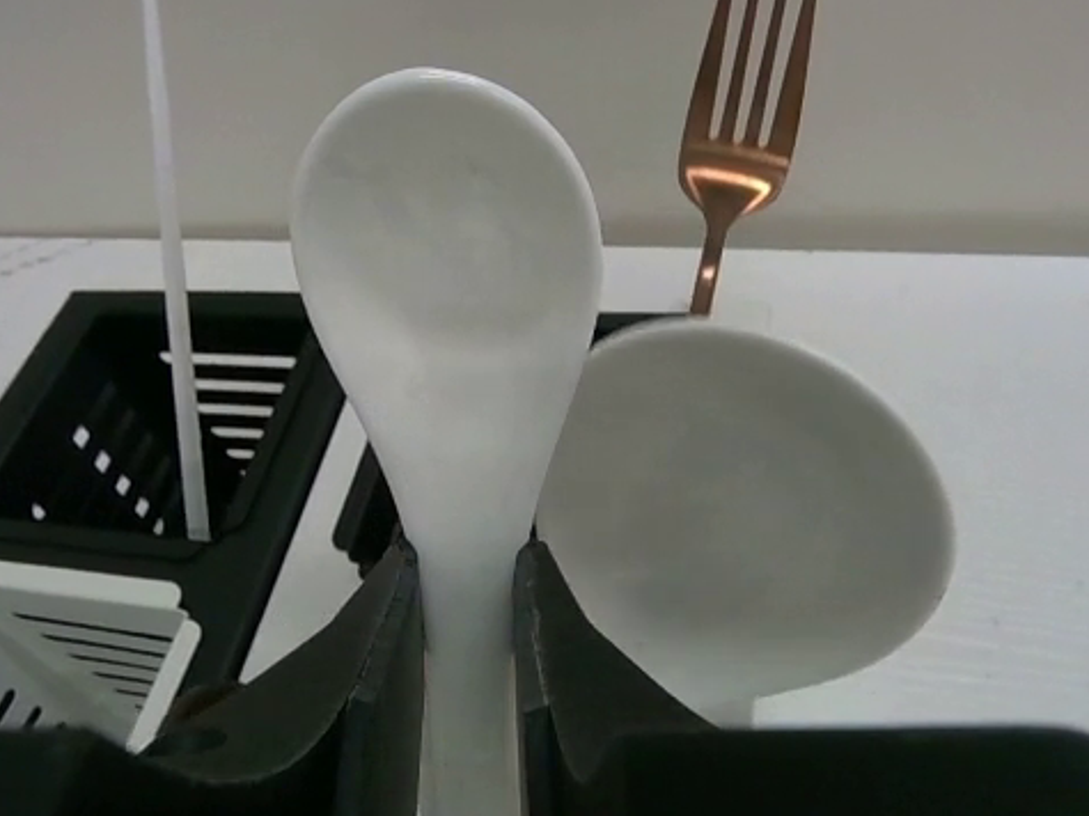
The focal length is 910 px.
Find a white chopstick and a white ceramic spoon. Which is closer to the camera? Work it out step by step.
White chopstick: pixel (177, 319), depth ≈ 26.3 cm
White ceramic spoon: pixel (743, 514), depth ≈ 14.0 cm
Depths: 14.0 < 26.3
Closer: white ceramic spoon
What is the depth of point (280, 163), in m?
0.459
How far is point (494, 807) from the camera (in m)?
0.151
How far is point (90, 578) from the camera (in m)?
0.213
